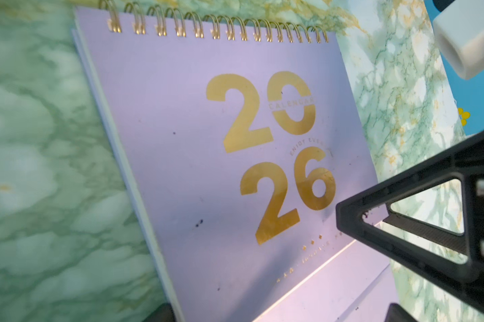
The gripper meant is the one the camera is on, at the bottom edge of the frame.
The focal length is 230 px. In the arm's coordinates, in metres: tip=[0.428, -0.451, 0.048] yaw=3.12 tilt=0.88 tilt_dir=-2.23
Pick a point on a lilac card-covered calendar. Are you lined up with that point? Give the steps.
Lilac card-covered calendar: pixel (227, 106)
Going straight down, the gripper lands at: (257, 307)
Offset right in the picture ≈ -0.020 m
Offset up in the picture ≈ 0.089 m
Picture right, in the arm's axes = (cos(yaw), sin(yaw)) = (cos(3.12), sin(3.12)) = (-1.000, 0.022)
Picture up, in the arm's axes = (-sin(yaw), cos(yaw)) = (-0.022, -1.000)
Move = offset right × picture right + offset up × picture up = -0.020 × (-1.000, 0.022) + 0.089 × (-0.022, -1.000) = (0.018, -0.089) m
Target = tip + move = (0.428, -0.451) + (0.018, -0.089) = (0.446, -0.540) m
Length of the move = √(0.018² + (-0.089)²) = 0.091 m
Lined up (within 0.02 m)? 0.091 ≥ 0.02, so no
